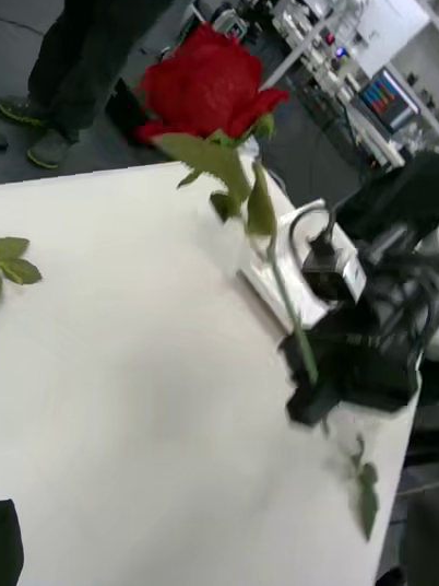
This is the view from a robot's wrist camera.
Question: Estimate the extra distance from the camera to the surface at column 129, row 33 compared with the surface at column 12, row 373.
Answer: ~0.97 metres.

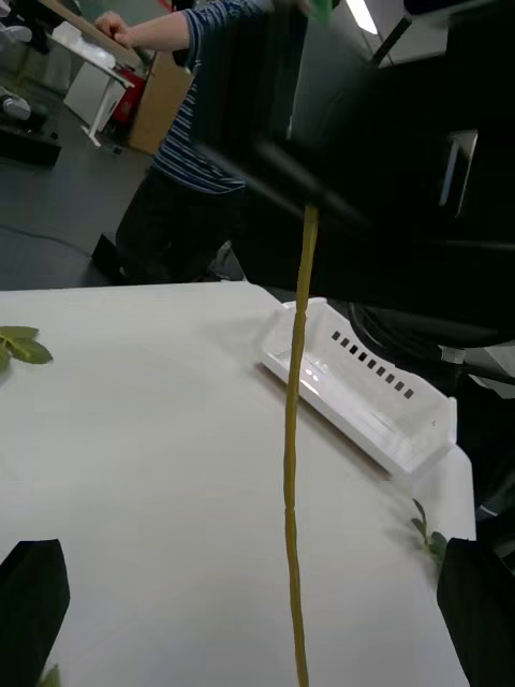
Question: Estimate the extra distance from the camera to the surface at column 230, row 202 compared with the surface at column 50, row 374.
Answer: ~1.17 metres.

